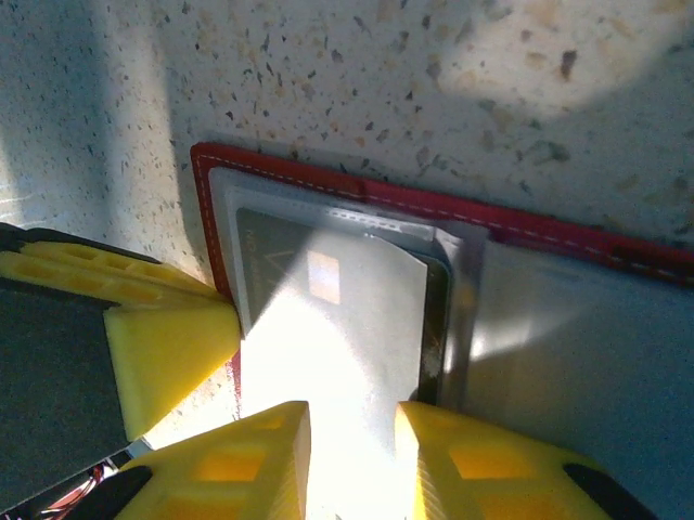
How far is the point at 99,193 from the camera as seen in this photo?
0.575 ft

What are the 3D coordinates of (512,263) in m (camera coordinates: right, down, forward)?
(0.026, 0.000, 0.067)

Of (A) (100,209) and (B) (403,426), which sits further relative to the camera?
(A) (100,209)

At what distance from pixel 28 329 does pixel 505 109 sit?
105mm

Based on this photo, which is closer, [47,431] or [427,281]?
[427,281]

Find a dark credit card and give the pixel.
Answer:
(261, 232)

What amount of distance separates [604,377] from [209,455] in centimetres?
6.4

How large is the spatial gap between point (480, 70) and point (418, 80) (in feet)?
0.036

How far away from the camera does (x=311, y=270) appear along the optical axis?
9.6 centimetres

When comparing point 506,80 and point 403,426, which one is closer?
point 506,80

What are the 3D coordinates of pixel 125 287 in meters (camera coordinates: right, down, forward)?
(-0.060, 0.006, 0.113)

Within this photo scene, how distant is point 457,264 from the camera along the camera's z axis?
73 millimetres

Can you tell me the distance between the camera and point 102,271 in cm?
12.0

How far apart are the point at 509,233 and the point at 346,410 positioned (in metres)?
0.063

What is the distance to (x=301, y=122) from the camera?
0.298 feet

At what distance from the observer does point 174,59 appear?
11.1 cm

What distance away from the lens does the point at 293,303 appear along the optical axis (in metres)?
0.105

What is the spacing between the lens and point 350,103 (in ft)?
0.266

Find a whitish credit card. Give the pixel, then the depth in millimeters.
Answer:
[347,326], 95 millimeters
